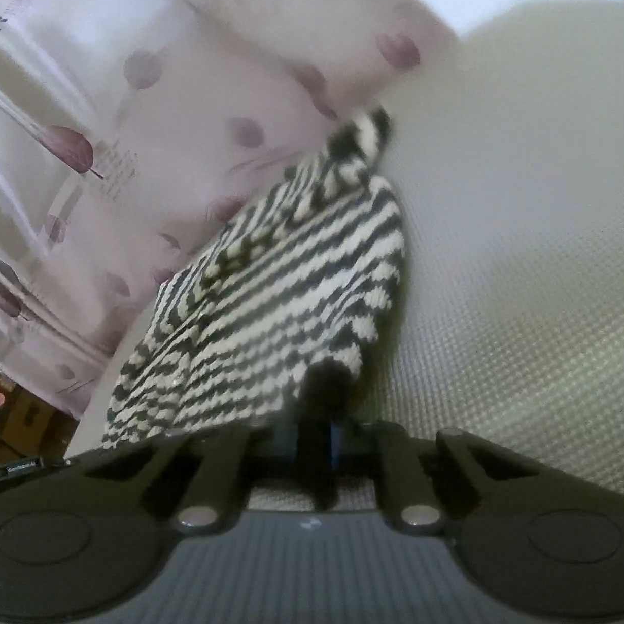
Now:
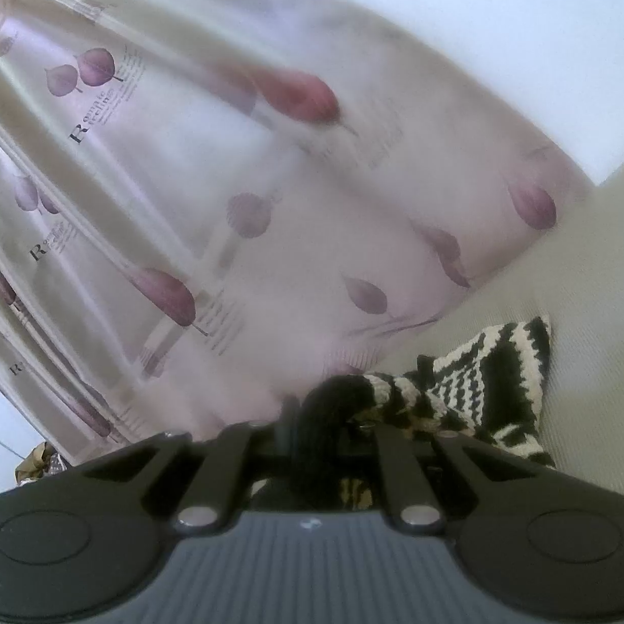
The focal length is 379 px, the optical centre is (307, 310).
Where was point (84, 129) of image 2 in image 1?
[4, 19]
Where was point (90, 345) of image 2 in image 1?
[0, 221]
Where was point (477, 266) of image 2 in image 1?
[342, 99]
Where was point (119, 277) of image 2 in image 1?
[27, 148]
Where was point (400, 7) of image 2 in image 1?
out of view
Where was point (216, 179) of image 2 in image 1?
[117, 42]
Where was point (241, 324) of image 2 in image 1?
[134, 169]
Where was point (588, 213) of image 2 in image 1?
[447, 54]
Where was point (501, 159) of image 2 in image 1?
[367, 11]
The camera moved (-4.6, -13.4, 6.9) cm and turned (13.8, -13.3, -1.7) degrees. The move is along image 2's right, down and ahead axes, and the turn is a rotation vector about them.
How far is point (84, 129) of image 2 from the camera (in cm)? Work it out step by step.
In image 1: (4, 19)
Lens distortion: too large to triangulate
Depth by eye ≈ 57.6 cm
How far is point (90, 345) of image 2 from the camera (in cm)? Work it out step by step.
In image 1: (0, 221)
Lens distortion: too large to triangulate
Depth by eye ≈ 80.8 cm
